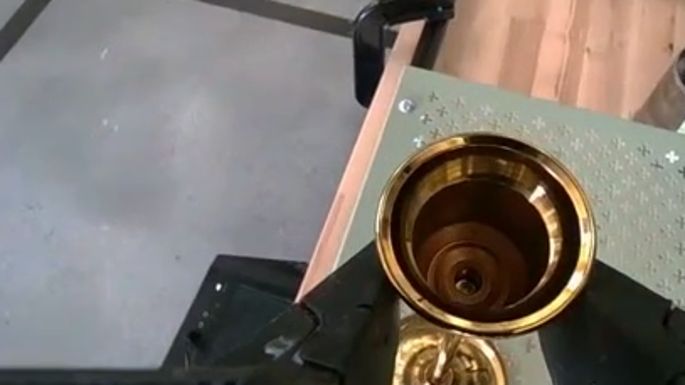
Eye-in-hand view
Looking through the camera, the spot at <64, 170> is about five feet away.
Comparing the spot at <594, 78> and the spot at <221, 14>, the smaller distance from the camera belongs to the spot at <594, 78>.
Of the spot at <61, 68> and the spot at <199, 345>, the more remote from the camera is the spot at <61, 68>.
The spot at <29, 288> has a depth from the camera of four feet.
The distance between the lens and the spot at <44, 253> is five feet.
